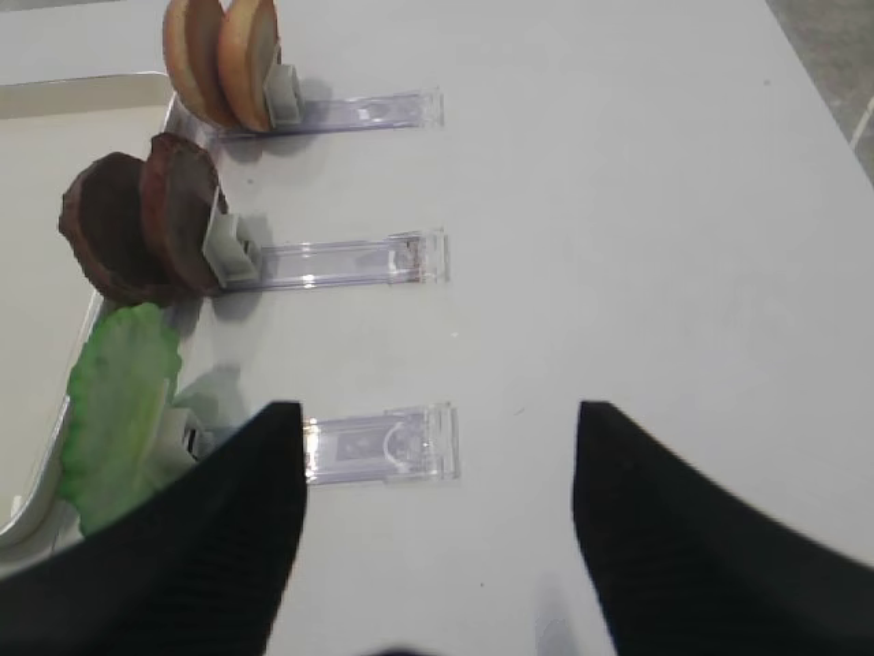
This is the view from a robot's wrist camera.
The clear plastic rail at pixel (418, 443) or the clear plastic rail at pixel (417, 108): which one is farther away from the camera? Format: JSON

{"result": "clear plastic rail at pixel (417, 108)"}

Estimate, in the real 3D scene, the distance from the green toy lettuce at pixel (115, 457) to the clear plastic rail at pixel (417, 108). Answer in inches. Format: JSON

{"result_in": 13.2}

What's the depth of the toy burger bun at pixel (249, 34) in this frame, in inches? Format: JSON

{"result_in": 16.9}

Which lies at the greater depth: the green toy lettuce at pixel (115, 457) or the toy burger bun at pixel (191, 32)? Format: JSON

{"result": "toy burger bun"}

